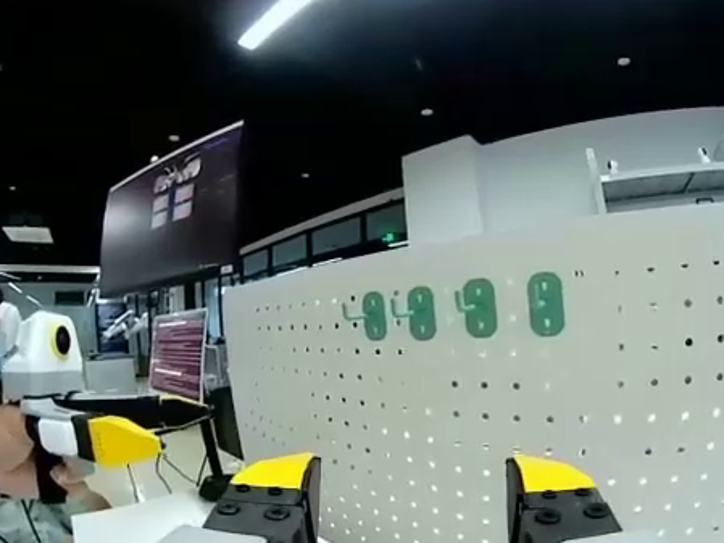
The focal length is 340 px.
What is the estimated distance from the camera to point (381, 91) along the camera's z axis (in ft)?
7.709

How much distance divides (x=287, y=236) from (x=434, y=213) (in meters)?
2.660

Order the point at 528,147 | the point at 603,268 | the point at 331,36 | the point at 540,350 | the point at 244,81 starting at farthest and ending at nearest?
the point at 528,147
the point at 244,81
the point at 331,36
the point at 540,350
the point at 603,268

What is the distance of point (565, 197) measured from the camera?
2.345 m

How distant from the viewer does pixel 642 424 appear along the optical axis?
0.153 m

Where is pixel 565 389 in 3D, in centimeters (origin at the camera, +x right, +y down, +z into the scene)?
(13.9, 8.0, 19.5)

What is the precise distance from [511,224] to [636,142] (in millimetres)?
1329

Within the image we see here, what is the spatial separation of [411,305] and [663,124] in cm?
301.1

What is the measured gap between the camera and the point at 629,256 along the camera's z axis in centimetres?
17.3

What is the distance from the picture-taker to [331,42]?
73.01 inches

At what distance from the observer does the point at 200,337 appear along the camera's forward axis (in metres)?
0.748

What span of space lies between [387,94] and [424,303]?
252.6cm

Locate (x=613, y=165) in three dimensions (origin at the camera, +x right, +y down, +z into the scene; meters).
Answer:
(1.532, -0.715, 1.636)

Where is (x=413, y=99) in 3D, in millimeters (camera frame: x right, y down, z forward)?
(363, -1363, 2419)

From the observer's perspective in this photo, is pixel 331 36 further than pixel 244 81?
No

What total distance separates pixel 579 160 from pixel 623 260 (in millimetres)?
2773

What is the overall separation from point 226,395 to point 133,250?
1.880 m

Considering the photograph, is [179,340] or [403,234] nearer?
[179,340]

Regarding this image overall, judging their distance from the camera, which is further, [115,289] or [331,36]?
[331,36]

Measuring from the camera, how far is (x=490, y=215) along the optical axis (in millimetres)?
2770

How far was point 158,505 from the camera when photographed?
0.428m

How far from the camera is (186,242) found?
2.306 ft

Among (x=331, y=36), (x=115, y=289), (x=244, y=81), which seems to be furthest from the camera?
(x=244, y=81)
